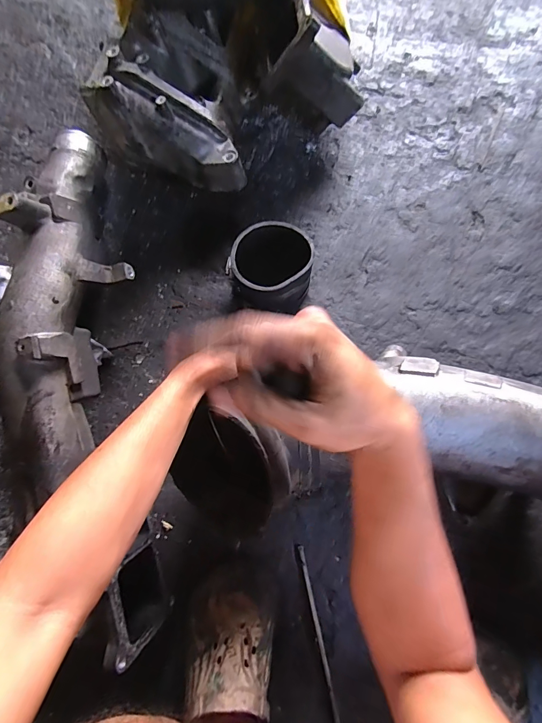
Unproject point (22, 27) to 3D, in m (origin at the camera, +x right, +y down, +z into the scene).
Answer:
(-0.536, -0.721, 0.824)

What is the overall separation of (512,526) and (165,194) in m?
0.792

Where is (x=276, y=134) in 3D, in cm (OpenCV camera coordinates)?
(1.0, -44.2, 74.1)

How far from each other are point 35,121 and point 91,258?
43.1cm

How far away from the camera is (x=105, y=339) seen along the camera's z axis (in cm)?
63.6

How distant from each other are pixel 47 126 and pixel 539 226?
96.2 centimetres

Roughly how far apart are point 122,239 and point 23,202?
0.206 metres

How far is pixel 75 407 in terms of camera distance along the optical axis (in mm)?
506

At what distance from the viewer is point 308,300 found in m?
0.660

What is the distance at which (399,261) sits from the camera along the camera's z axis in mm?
671

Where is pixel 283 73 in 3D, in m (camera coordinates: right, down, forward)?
(0.020, -0.451, 0.597)

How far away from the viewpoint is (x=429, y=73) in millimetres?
773

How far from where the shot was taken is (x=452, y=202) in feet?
2.297

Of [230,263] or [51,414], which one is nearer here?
[51,414]

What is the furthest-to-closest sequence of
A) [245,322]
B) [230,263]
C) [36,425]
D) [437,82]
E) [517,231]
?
1. [437,82]
2. [517,231]
3. [230,263]
4. [36,425]
5. [245,322]

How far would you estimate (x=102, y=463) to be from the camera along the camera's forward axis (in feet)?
1.035

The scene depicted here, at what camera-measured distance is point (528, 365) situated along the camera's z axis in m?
0.617

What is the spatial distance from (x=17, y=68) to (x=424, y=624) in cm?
115.0

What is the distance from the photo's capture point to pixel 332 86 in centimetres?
64.4

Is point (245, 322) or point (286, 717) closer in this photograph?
point (245, 322)

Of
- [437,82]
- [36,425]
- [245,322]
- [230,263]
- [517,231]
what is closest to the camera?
[245,322]

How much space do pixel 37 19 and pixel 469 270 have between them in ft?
3.411

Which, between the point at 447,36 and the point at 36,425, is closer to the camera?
the point at 36,425
